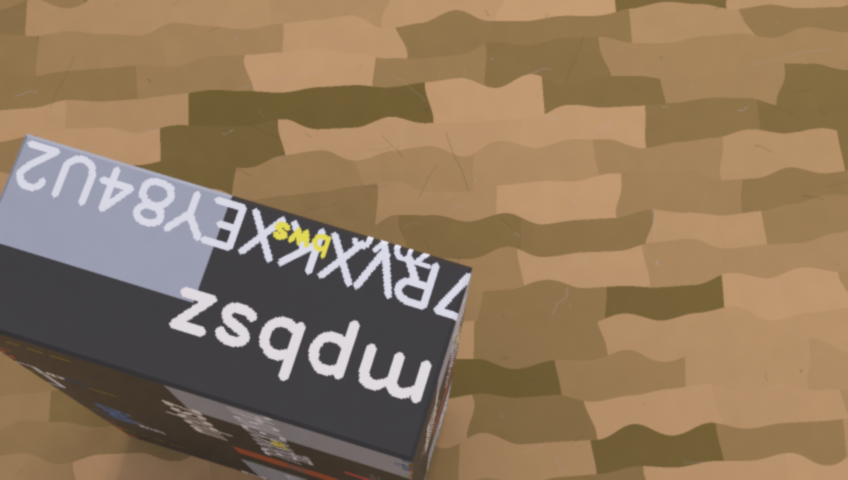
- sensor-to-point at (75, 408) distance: 417 millimetres.
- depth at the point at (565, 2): 454 millimetres.
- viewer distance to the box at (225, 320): 251 millimetres.
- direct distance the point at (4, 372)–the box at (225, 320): 193 millimetres.
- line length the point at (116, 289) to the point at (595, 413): 203 millimetres.
